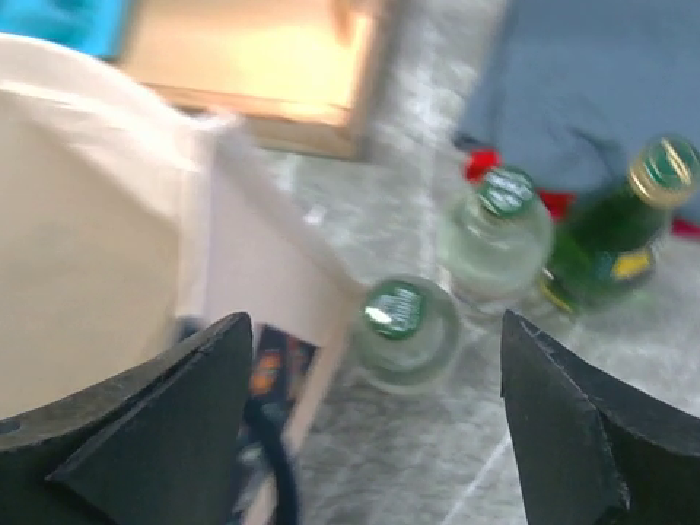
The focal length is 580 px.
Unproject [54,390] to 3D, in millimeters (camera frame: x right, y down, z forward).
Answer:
(-189, 82, 381)

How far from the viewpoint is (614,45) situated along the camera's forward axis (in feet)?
1.293

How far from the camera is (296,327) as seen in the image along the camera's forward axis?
0.327 metres

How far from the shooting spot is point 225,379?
129mm

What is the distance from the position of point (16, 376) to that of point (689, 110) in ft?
1.518

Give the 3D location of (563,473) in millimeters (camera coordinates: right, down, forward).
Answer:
(33, 33, 87)

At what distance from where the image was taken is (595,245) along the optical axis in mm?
298

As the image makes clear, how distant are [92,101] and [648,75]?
351 millimetres

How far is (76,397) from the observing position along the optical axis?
0.315 ft

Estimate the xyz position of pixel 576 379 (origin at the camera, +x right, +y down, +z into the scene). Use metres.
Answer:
(0.038, 0.020, 0.094)

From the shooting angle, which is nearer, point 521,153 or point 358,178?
point 521,153

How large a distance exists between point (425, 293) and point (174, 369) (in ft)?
0.541

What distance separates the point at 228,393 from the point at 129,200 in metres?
0.259

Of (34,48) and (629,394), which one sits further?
(34,48)

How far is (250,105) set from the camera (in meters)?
0.431

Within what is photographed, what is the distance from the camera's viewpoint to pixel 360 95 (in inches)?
17.39

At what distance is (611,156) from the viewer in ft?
1.232

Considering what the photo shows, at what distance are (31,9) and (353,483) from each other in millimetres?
463

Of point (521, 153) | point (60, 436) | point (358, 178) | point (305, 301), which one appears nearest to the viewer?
point (60, 436)

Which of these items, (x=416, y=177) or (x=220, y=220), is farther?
(x=416, y=177)

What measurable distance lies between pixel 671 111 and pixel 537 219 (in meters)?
0.171

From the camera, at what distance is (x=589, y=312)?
387mm

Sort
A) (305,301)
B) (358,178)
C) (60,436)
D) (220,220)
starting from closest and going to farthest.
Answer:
(60,436), (220,220), (305,301), (358,178)
